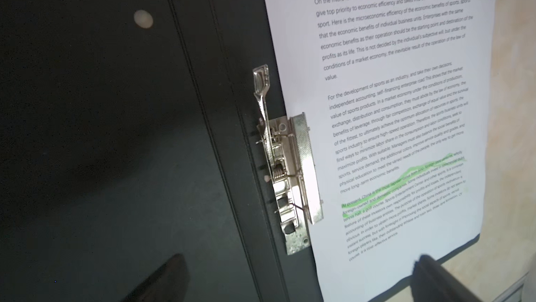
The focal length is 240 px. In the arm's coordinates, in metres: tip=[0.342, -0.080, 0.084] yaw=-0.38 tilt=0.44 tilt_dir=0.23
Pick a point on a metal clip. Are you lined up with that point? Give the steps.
Metal clip: at (283, 132)
Going straight down, the gripper lands at: (257, 190)
Error right in the picture ≈ 0.017 m
Error up in the picture ≈ 0.037 m
Picture right, in the arm's axes = (cos(yaw), sin(yaw)) = (cos(-0.38), sin(-0.38)) = (0.929, -0.371)
Picture up, in the arm's axes = (-sin(yaw), cos(yaw)) = (0.371, 0.929)
Move = error right × picture right + error up × picture up = 0.017 × (0.929, -0.371) + 0.037 × (0.371, 0.929) = (0.030, 0.028) m
New position = tip + move = (0.342, -0.080) + (0.030, 0.028) = (0.372, -0.052) m
Length of the move = √(0.030² + 0.028²) = 0.041 m
Lined up (within 0.02 m)? 0.041 ≥ 0.02, so no
